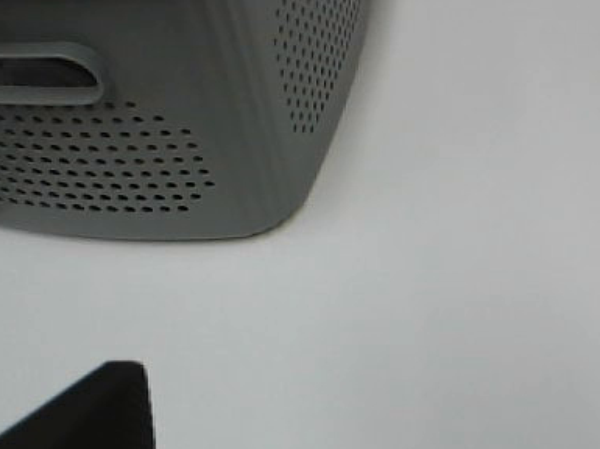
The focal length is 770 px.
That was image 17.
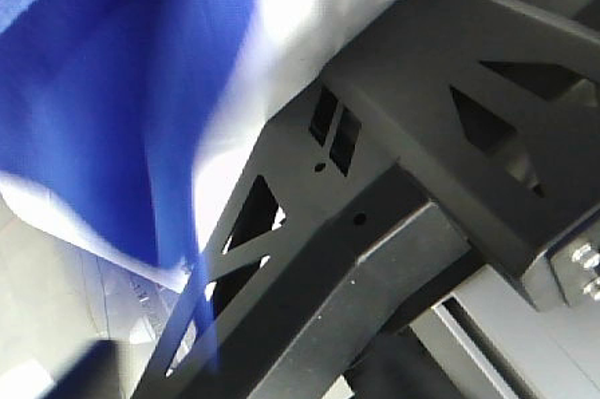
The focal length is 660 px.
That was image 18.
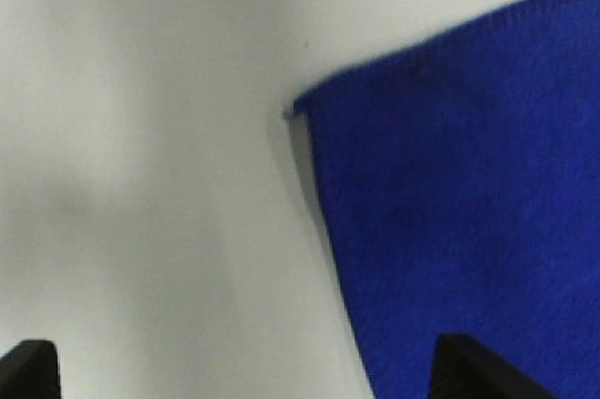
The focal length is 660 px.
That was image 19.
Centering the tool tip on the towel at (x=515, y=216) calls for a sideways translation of 8.0 cm to the right.
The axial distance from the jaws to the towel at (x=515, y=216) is 7.8 cm.
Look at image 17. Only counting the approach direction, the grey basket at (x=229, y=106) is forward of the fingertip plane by 27.5 cm.
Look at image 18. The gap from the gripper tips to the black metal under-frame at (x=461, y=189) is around 16.6 cm.
